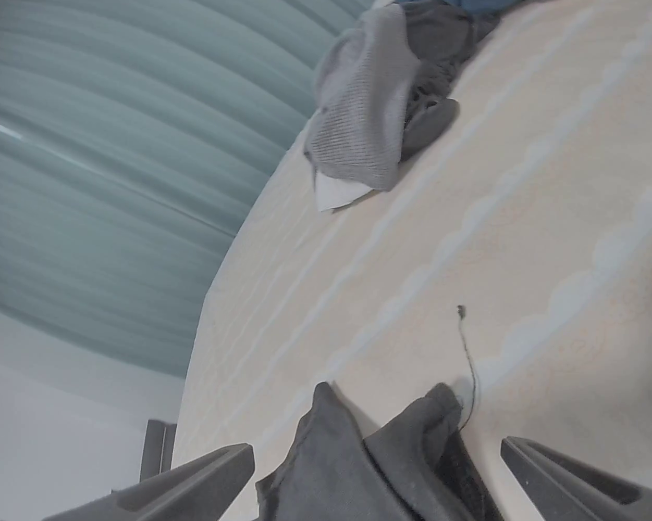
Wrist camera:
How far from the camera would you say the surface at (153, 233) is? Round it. About 1.62 meters
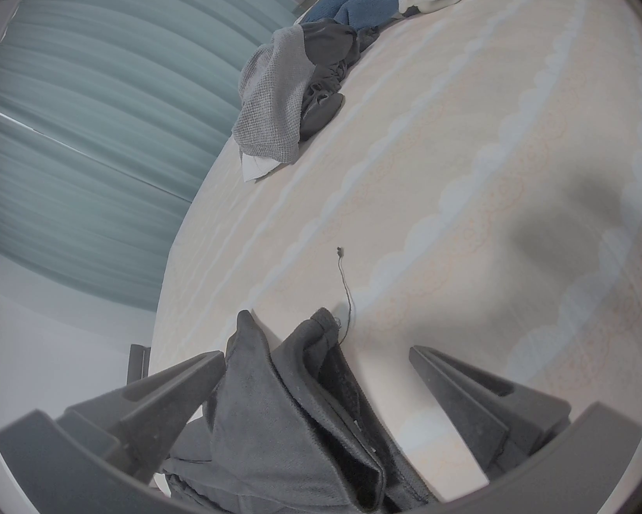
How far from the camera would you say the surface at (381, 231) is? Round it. About 0.12 meters
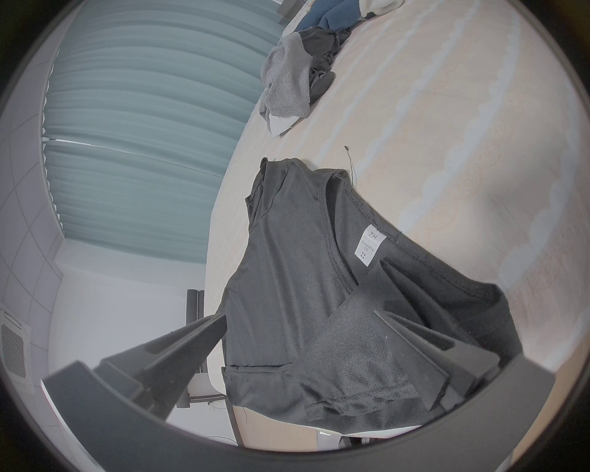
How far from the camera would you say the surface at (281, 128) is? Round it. About 0.31 meters
